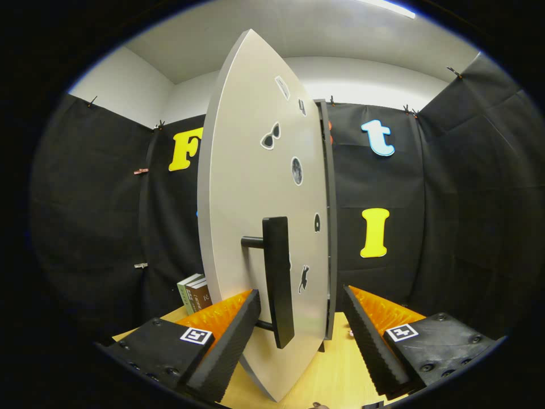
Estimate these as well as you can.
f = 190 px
estimated depth of point 389,334 = 52mm.
estimated depth of point 455,234 = 632mm.
estimated depth of point 367,344 = 61mm.
estimated depth of point 453,237 = 642mm.
estimated depth of point 363,92 = 991mm.
estimated depth of point 403,91 = 931mm.
camera depth of point 356,197 = 940mm.
